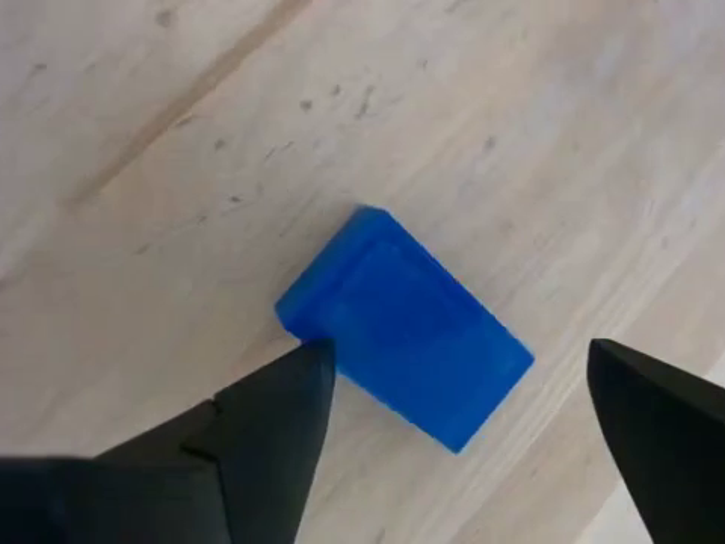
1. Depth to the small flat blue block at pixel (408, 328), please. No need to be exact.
12 cm
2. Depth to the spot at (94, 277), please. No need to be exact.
11 cm
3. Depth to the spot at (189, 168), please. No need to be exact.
11 cm
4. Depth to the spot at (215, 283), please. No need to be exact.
12 cm
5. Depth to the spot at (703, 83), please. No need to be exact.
15 cm
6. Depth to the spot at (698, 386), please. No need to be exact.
8 cm
